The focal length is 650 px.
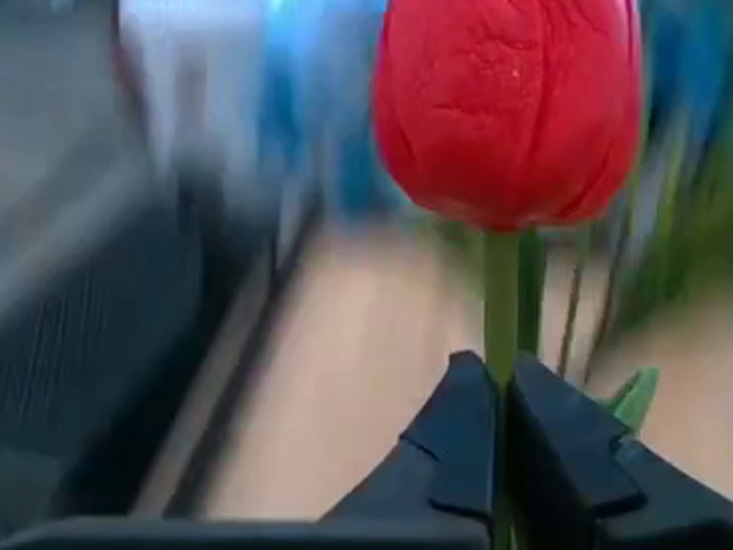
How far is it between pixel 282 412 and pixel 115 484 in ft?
0.30

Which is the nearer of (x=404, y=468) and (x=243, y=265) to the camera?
(x=404, y=468)

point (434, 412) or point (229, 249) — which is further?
point (229, 249)

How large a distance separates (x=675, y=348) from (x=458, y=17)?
1.304 ft

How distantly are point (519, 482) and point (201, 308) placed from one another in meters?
0.37

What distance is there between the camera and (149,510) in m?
0.33

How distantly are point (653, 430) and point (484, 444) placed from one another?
1.133 ft

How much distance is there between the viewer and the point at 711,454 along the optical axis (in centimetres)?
35.9

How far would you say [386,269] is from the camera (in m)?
0.47

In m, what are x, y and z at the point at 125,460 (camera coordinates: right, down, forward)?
(-0.125, 0.097, 0.353)

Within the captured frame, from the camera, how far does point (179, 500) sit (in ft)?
1.10

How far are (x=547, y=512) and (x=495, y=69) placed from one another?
2.18 inches

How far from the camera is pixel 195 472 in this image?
1.140ft

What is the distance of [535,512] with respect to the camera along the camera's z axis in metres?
0.08

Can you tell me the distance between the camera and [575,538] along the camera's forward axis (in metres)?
0.06

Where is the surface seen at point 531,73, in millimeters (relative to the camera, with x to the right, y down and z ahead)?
(21, -26, 83)

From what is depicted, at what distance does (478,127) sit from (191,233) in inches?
16.80

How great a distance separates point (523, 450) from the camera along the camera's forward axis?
8.2 cm

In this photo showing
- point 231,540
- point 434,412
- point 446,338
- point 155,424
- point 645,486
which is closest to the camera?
point 231,540

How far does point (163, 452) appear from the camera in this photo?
35.6 cm

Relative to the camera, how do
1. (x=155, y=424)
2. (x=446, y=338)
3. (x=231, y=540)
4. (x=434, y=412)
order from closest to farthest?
(x=231, y=540) < (x=434, y=412) < (x=155, y=424) < (x=446, y=338)

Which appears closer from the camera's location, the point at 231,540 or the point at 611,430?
the point at 231,540

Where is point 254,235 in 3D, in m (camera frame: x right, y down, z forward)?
(-0.080, -0.028, 0.487)
